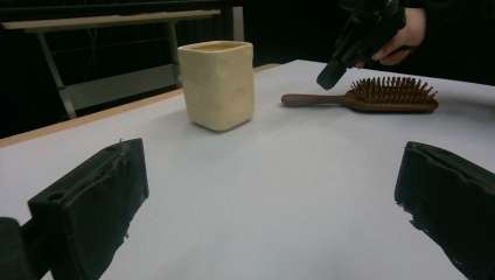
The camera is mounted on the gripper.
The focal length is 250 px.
Trimming a strip off just one side edge, which side, right or left, would you crop to cut out the cream square cup but keep the hairbrush?
=> left
In the camera image, is it false that the hairbrush isn't on the cream square cup's right?
=> yes
